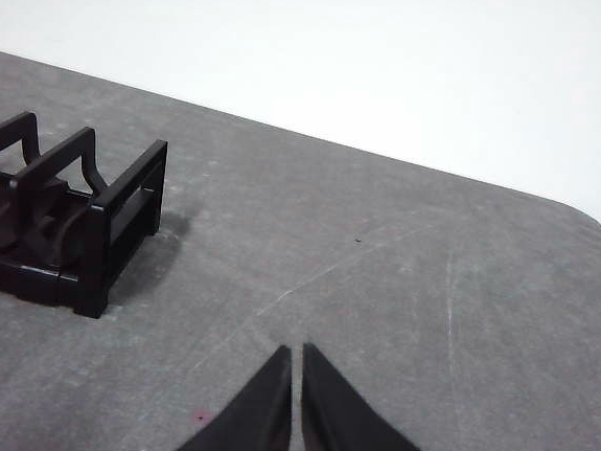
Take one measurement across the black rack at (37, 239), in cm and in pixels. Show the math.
Actual size ≈ 10.7 cm
Edge pixels: (30, 299), (64, 140)
Size in pixels = √((64 - 30)² + (299 - 140)²) = 163 px
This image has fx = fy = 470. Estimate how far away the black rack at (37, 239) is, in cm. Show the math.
Depth = focal length × actual size / size in pixels = 470 × 10.7 / 163 = 30.9 cm
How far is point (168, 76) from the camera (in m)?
0.690
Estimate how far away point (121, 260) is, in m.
0.316
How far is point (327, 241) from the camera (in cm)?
45.1
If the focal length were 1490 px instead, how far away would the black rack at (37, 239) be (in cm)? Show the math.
Depth = focal length × actual size / size in pixels = 1490 × 10.7 / 163 = 97.8 cm
